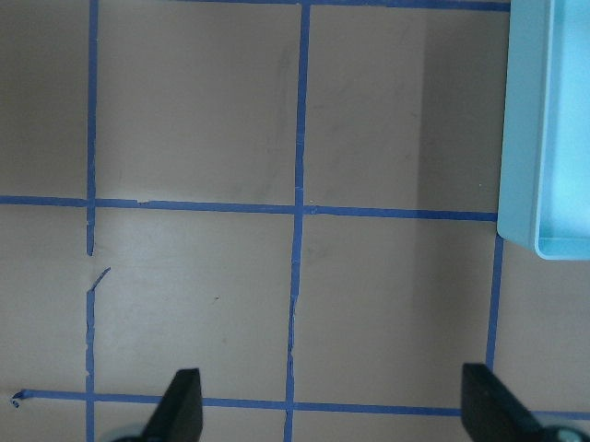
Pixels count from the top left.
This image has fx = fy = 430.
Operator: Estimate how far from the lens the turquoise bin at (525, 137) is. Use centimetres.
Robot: Roughly 43.4 cm from the viewpoint.
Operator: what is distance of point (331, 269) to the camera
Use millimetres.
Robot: Point (331, 269) sits about 512 mm away.
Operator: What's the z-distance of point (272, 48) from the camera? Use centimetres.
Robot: It's roughly 49.1 cm from the lens.
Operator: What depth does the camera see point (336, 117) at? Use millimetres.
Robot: It's 497 mm away.
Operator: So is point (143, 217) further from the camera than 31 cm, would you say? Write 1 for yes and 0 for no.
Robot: 1
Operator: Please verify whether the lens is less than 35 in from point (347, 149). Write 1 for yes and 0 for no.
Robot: 1
